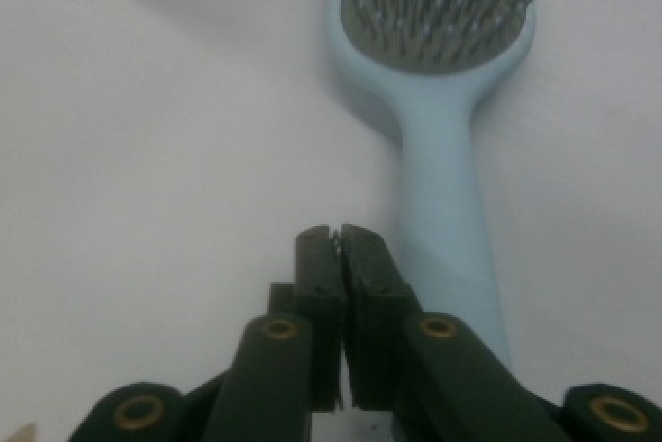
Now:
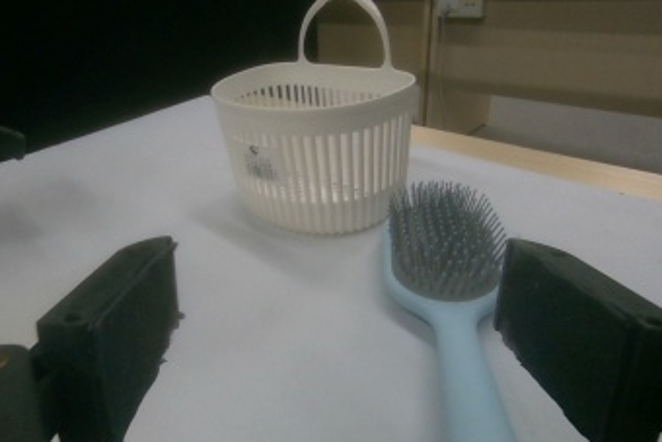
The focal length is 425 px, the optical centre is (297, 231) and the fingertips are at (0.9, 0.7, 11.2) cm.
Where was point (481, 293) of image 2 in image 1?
[488, 55]
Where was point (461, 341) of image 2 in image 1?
[441, 139]
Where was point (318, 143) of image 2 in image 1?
out of view
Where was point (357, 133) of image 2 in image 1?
out of view
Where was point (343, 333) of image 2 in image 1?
[266, 129]
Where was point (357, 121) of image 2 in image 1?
out of view
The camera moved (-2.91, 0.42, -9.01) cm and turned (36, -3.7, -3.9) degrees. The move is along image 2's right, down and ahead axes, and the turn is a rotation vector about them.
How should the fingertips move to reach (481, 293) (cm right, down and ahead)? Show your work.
Match in image 1: (488, 55)
Lens distortion: small
Without the rotation = (488, 55) rotated by (-36, 3.7, 3.9) degrees = (516, 346)
Parallax in y = 346 − 293 = 53 px
Pixels from centre = 346 − 231 = 115 px
Depth = (focal length × move down − pixels from centre × move ahead) / parallax = (425 × 0.42 − 115 × (-9.01)) / 53 = (178.5 − (-1036.15)) / 53 = 1214.65 / 53 = 22.9 cm
Right of the camera = (x − centre x) × depth / focal length = (481 − 297) × 22.9 / 425 = 9.9 cm
Down from the camera = (y − centre y) × depth / focal length = (293 − 231) × 22.9 / 425 = 3.3 cm
Offset = (right, down, depth) − fingertips = (9.9, 3.3, 22.9) − (0.9, 0.7, 11.2) = (9.0, 2.6, 11.7) cm
If I closed now, would that point be between the fingertips? no
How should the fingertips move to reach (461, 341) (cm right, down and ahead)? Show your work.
Match in image 1: (441, 139)
Lens distortion: small
Without the rotation = (441, 139) rotated by (-36, 3.7, 3.9) degrees = (482, 432)
Parallax in y = 432 − 341 = 91 px
Pixels from centre = 432 − 231 = 201 px
Depth = (focal length × move down − pixels from centre × move ahead) / parallax = (425 × 0.42 − 201 × (-9.01)) / 91 = (178.5 − (-1811.01)) / 91 = 1989.51 / 91 = 21.9 cm
Right of the camera = (x − centre x) × depth / focal length = (461 − 297) × 21.9 / 425 = 8.5 cm
Down from the camera = (y − centre y) × depth / focal length = (341 − 231) × 21.9 / 425 = 5.7 cm
Offset = (right, down, depth) − fingertips = (8.5, 5.7, 21.9) − (0.9, 0.7, 11.2) = (7.6, 5.0, 10.7) cm
If I closed now, would that point be between the fingertips? no
